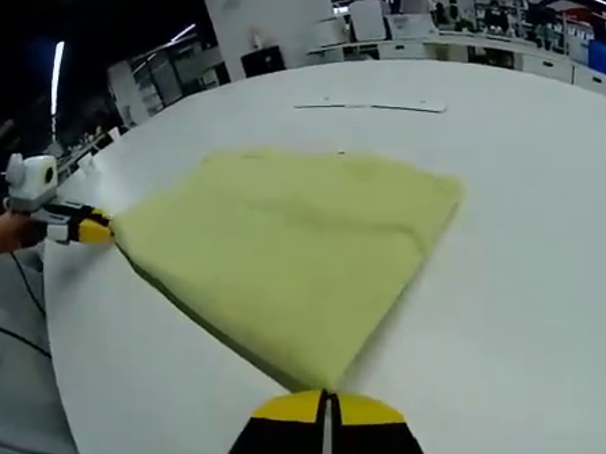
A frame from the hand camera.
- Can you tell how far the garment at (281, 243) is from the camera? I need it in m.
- Estimated at 0.214 metres.
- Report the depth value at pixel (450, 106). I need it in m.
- Estimated at 0.388 metres.
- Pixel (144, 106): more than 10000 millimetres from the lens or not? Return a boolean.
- False
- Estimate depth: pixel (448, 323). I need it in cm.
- Depth: 13.8 centimetres.
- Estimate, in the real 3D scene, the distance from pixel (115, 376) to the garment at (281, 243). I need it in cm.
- Around 17.0 centimetres, point to point.
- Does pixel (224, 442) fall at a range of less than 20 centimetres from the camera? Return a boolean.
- True
